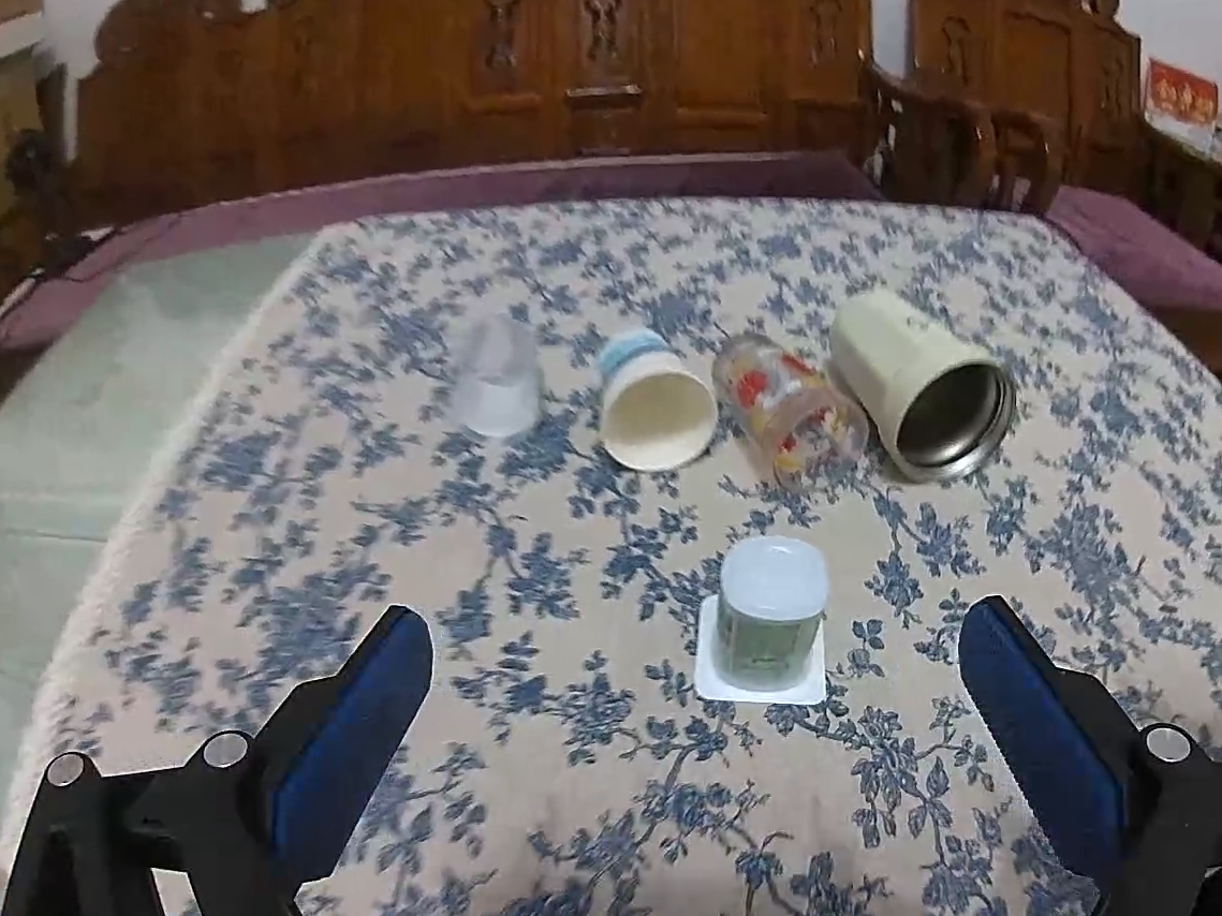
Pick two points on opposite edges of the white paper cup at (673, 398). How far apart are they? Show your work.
True size ≈ 6.7 cm
Opposite edges: (602, 402), (713, 396)
Size in the image = √((713 - 602)² + (402 - 396)²) = 111 px
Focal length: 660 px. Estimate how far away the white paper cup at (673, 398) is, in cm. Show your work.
Depth = focal length · true size / size in the image = 660 · 6.7 / 111 = 39.8 cm
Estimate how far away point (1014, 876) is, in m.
0.212
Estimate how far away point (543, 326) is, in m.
0.547
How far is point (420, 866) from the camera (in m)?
0.213
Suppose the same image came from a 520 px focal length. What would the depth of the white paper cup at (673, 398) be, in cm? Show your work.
Depth = focal length · true size / size in the image = 520 · 6.7 / 111 = 31.4 cm
